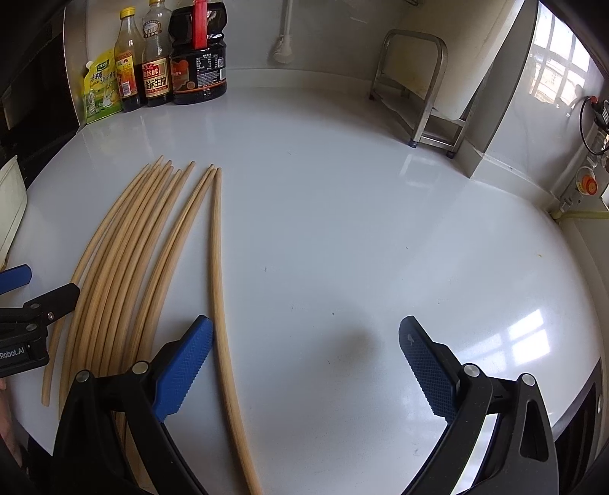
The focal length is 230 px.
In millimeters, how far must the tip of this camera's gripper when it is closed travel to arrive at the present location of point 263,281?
36

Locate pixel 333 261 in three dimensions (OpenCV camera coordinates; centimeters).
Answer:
(1.8, 0.1, 14.9)

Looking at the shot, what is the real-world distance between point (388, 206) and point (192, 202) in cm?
15.9

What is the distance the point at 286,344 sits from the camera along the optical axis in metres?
0.116

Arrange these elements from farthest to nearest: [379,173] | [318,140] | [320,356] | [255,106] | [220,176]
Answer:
[255,106], [318,140], [379,173], [220,176], [320,356]

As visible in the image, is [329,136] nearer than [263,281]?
No

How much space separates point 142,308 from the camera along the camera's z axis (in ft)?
0.361

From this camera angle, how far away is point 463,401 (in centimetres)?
5.2

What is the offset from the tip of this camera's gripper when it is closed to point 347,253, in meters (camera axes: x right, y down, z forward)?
(0.027, -0.041, 0.025)

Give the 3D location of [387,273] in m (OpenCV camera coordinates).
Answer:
(0.054, 0.009, 0.149)

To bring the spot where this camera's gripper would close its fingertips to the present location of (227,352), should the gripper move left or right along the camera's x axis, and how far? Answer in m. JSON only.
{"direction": "left", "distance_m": 0.041}

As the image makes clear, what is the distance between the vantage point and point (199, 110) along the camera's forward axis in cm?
27.9

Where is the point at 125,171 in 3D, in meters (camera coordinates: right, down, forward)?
(-0.196, -0.097, 0.186)

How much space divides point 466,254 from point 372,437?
0.163 meters

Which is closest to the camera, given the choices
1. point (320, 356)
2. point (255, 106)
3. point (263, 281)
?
point (320, 356)

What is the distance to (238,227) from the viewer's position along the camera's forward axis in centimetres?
15.7

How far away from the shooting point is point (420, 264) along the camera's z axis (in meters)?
0.157

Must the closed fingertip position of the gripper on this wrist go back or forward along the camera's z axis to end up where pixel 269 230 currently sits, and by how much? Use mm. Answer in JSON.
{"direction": "forward", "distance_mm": 29}

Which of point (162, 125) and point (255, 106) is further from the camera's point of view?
point (255, 106)

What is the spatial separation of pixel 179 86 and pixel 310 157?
292 millimetres

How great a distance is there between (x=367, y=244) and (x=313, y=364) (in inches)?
3.56

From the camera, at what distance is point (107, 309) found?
104mm

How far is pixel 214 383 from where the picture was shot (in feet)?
0.327

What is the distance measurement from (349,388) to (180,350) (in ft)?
0.272

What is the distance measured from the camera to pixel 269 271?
0.459 ft

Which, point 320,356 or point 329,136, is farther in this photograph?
point 329,136

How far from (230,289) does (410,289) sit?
114 millimetres
